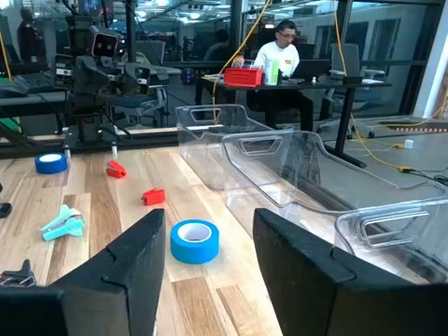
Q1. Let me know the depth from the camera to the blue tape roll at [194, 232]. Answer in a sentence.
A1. In this image, the depth of the blue tape roll at [194, 232] is roughly 384mm.

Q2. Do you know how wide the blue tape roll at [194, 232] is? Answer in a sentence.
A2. Side to side, the width of the blue tape roll at [194, 232] is about 57mm.

